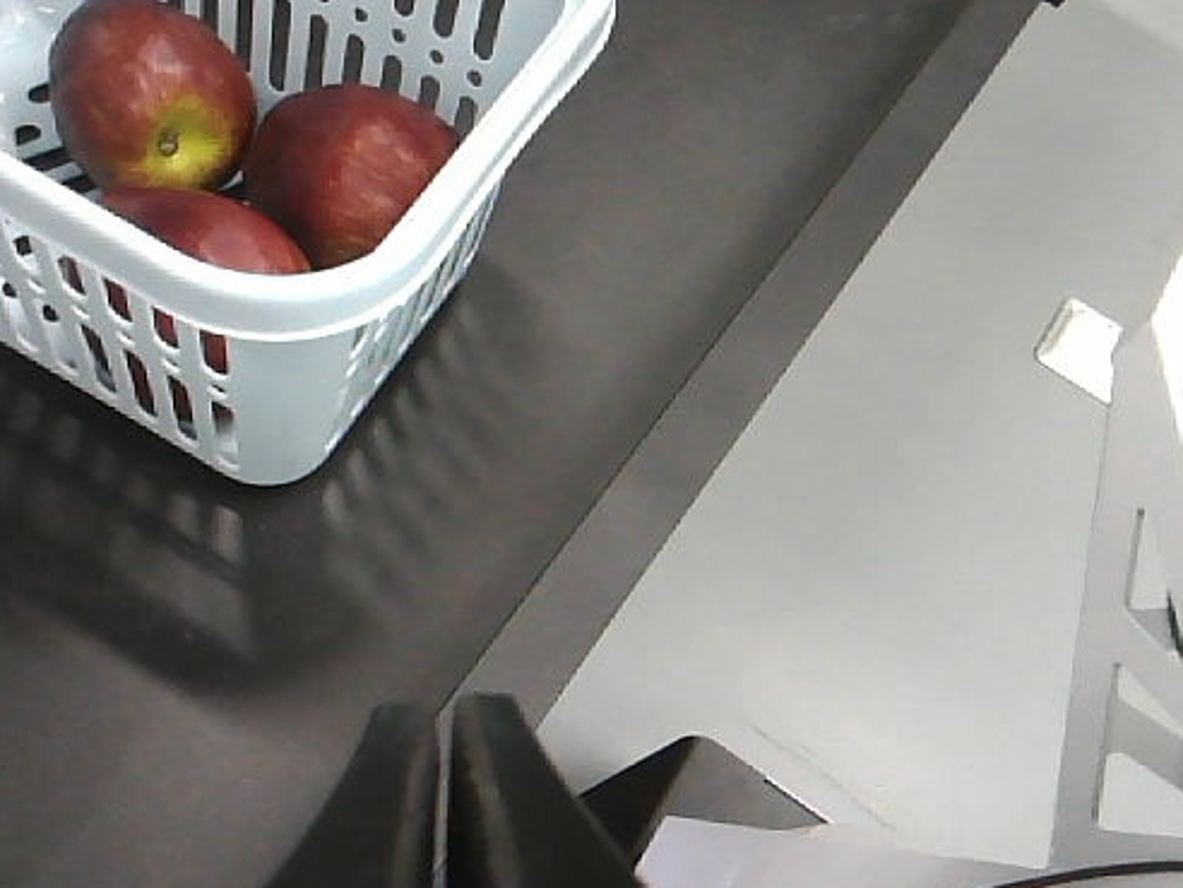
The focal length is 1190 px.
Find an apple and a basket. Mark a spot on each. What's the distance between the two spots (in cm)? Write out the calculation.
Apple: at (150, 90), depth ≈ 41.4 cm
Basket: at (498, 30), depth ≈ 42.0 cm
Difference in the image plane ≈ 12.3 cm
Depth difference = 42.0 - 41.4 = 0.6 cm
Straight-line distance = √(difference in the image plane² + depth difference²) = √(12.3² + 0.6²) = 12.3 cm
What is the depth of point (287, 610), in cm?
40.1
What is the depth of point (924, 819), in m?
1.202
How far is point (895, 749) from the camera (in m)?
1.220
